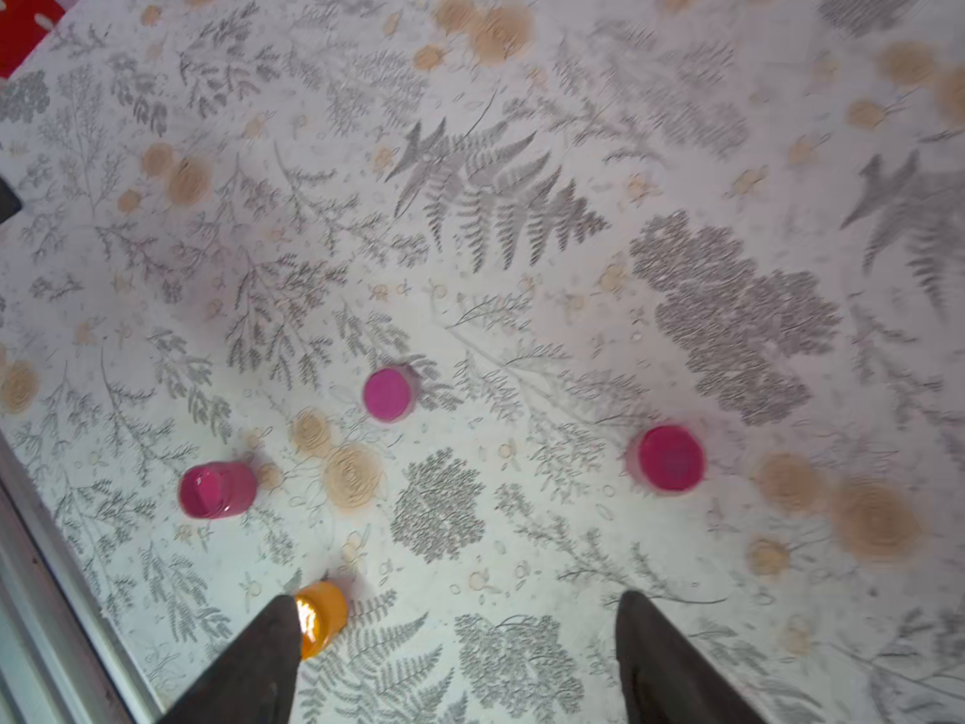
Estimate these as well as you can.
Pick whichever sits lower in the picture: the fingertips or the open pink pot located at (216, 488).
The fingertips.

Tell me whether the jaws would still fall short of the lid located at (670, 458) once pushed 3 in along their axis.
Yes.

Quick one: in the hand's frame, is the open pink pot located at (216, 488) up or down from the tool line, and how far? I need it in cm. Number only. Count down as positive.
8.2

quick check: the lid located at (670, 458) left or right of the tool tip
right

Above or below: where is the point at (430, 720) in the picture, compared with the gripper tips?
Below.

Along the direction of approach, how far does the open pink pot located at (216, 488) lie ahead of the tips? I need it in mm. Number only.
139

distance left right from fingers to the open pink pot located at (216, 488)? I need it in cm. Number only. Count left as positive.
14.4

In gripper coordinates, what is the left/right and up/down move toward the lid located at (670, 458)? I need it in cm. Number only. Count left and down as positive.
-11.0, 4.6

